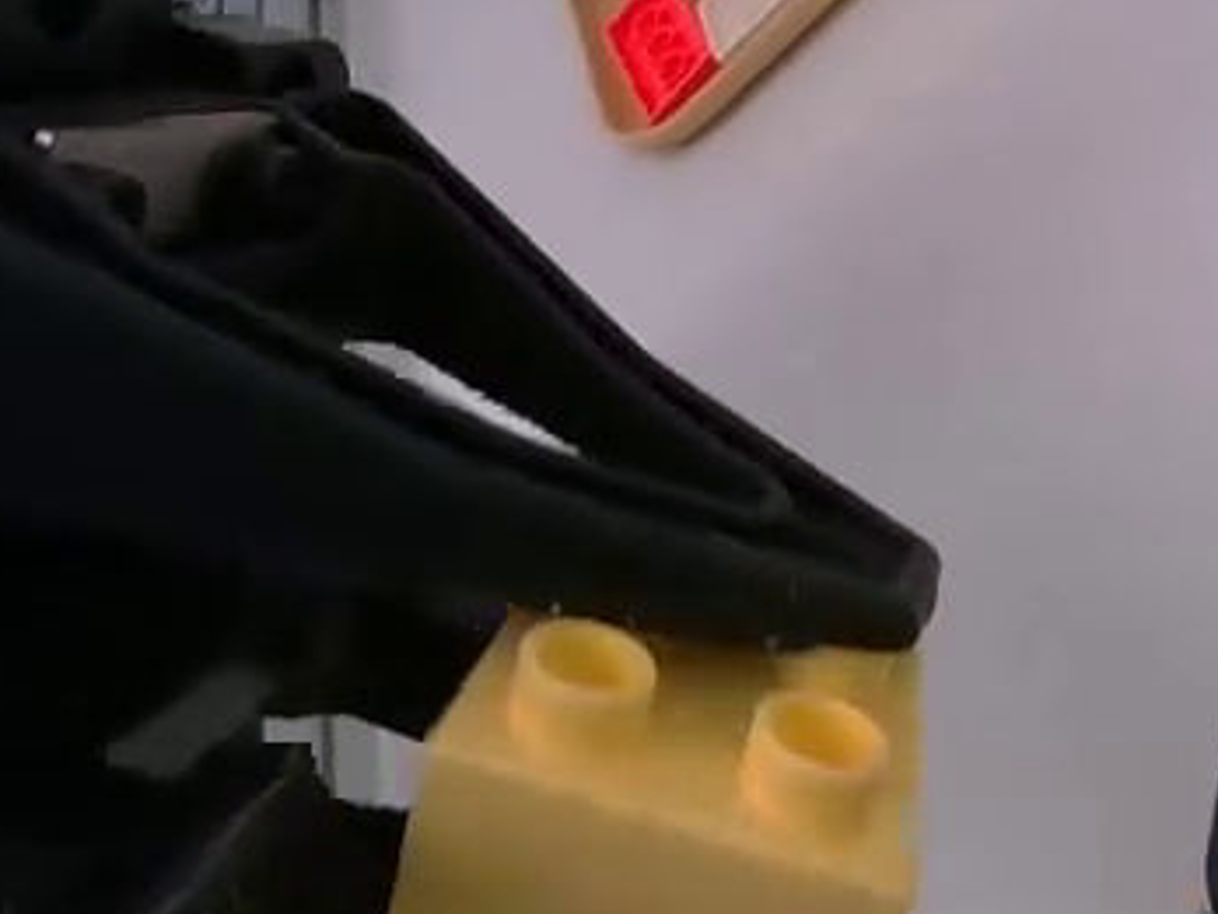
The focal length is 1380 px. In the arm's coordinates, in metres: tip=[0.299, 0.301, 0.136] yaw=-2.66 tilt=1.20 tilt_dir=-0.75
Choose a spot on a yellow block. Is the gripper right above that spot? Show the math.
Yellow block: pixel (649, 898)
Spot straight below the gripper: (774, 814)
Error right in the image: about -0.001 m
Error up in the image: about -0.008 m
Image right, in the arm's axes = (cos(yaw), sin(yaw)) = (cos(-2.66), sin(-2.66)) = (-0.886, -0.463)
Image up, in the arm's axes = (-sin(yaw), cos(yaw)) = (0.463, -0.886)
Move = error right * image right + error up * image up = -0.001 * (-0.886, -0.463) + (-0.008) * (0.463, -0.886) = (-0.003, 0.008) m
New position = tip + move = (0.299, 0.301) + (-0.003, 0.008) = (0.296, 0.309) m
Distance to move = sqrt((-0.003)^2 + 0.008^2) = 0.009 m
Lined up (within 0.02 m)? 0.009 < 0.02, so yes
